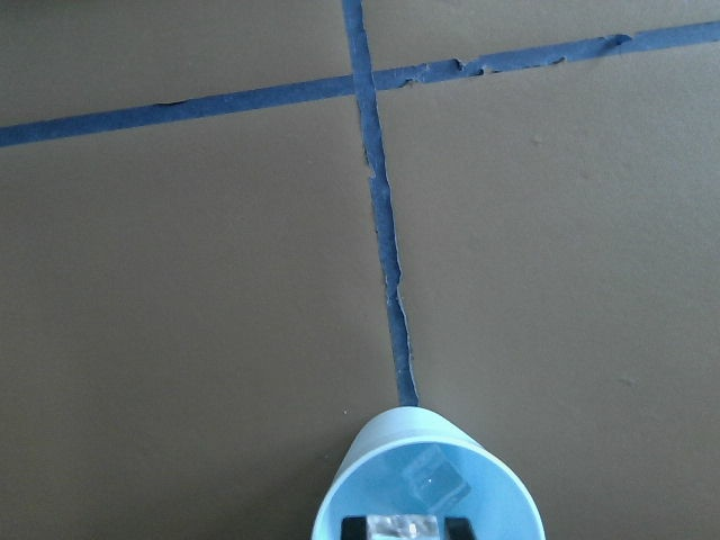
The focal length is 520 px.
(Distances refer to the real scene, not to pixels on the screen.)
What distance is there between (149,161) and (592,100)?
0.22 meters

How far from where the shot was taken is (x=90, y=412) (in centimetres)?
25.6

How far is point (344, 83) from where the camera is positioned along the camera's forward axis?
25.7 cm

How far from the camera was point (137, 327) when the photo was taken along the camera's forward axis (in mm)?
257

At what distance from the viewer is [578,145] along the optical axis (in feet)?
0.84

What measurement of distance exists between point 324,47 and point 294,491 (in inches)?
8.60

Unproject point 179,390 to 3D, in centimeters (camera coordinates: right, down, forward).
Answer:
(-9.0, 6.0, 25.6)

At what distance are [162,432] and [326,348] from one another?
9.1cm

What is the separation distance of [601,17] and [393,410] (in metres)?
0.22

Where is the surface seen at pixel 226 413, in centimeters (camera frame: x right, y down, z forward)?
(-6.6, 7.1, 25.6)

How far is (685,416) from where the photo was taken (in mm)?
253

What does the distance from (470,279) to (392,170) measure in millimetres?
66

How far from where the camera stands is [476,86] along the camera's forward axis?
256 mm

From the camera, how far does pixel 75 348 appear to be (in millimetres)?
257

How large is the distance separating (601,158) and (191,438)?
0.24 metres

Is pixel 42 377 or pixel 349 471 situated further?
pixel 42 377

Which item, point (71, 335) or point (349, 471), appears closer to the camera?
point (349, 471)

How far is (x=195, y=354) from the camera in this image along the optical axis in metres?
0.26

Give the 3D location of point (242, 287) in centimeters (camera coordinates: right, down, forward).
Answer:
(-5.9, 0.9, 25.6)

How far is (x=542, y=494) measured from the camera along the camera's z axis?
0.25 metres
